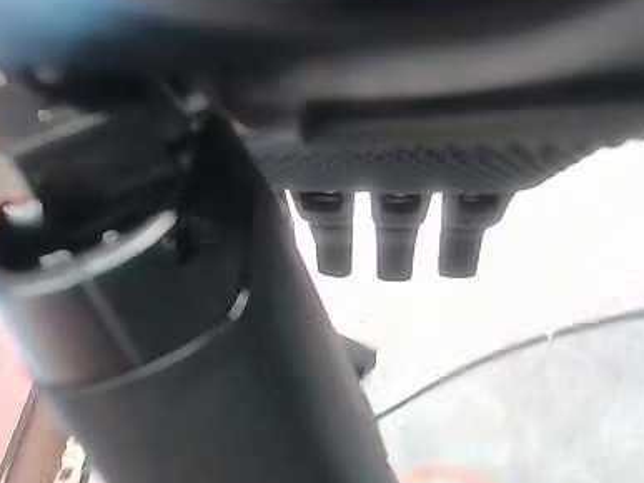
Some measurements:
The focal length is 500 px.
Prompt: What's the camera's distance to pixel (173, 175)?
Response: Roughly 0.057 m.

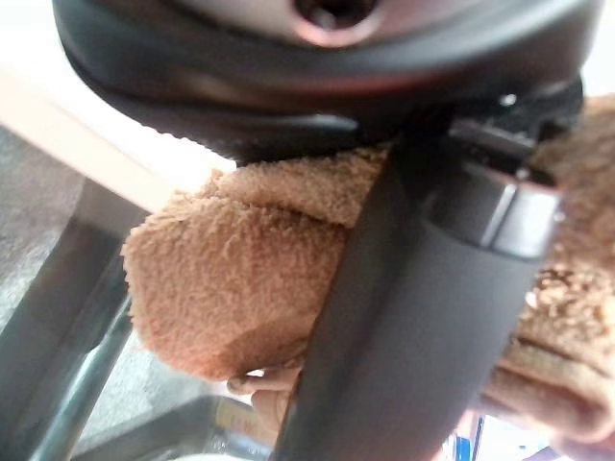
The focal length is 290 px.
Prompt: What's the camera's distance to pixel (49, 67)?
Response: Roughly 0.138 m.

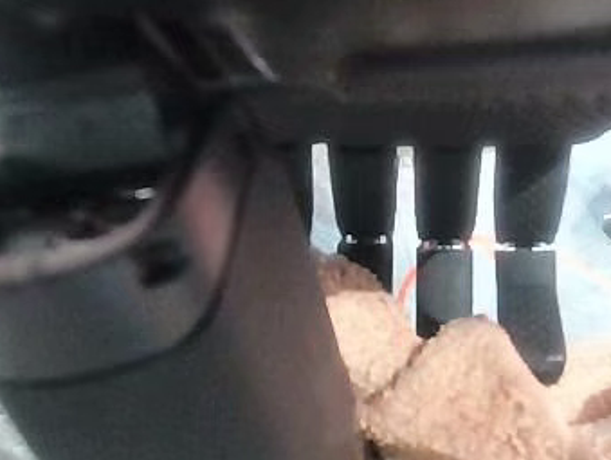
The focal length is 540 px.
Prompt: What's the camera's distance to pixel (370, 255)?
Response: Roughly 0.135 m.

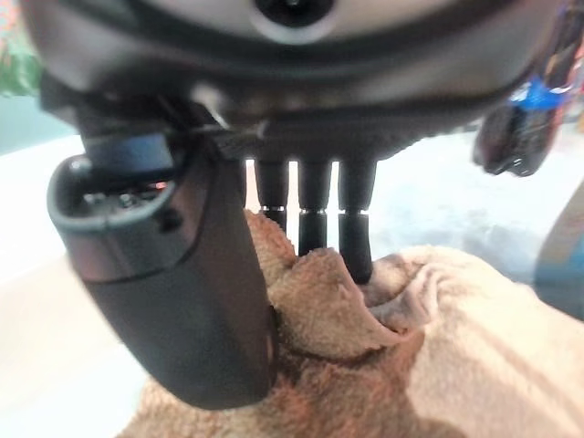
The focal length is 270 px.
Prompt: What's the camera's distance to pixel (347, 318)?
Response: Roughly 0.097 m.

